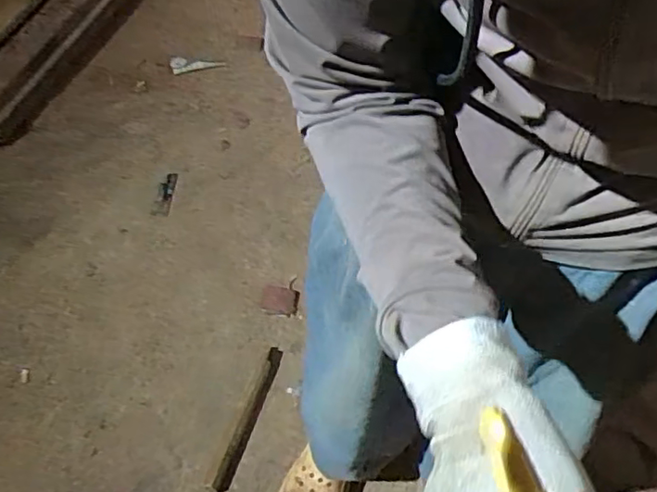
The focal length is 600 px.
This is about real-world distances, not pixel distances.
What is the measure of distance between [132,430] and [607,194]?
3.559 feet

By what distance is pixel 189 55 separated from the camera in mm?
2131

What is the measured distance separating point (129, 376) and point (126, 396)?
0.043m

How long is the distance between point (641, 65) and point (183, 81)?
2.006 metres

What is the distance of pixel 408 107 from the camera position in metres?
0.348

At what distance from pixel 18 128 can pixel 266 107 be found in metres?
0.739

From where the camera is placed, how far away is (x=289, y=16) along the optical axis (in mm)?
310

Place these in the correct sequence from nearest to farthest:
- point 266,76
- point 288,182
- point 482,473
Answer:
1. point 482,473
2. point 288,182
3. point 266,76

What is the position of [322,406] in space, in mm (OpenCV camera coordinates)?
(-8, 201, 751)

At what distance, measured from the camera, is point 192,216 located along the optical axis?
159.3cm

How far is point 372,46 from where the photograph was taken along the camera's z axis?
30.9 cm

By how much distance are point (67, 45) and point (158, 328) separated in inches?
50.45

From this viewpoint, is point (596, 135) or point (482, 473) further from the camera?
point (596, 135)

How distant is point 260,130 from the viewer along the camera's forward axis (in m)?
1.825

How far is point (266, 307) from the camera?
1366 mm

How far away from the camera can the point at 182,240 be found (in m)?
1.526

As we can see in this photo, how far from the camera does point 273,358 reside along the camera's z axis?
1269 mm

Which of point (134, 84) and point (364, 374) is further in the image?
point (134, 84)

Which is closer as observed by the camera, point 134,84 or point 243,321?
point 243,321

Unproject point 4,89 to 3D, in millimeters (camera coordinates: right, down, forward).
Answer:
(-1002, -484, 1872)

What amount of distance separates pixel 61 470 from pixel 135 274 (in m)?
0.474

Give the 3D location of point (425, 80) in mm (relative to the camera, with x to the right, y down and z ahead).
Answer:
(58, -99, 359)

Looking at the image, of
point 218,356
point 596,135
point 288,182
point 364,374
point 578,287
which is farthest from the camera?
point 288,182
